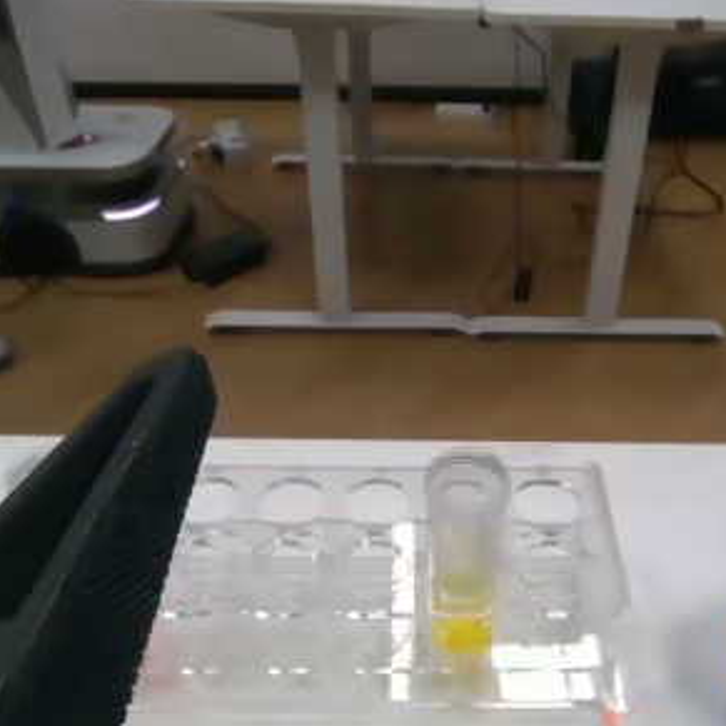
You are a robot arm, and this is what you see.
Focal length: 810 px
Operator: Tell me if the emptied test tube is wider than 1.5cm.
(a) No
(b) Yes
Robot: b
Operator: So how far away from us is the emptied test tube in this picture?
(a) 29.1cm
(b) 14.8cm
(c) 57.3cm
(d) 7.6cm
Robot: a
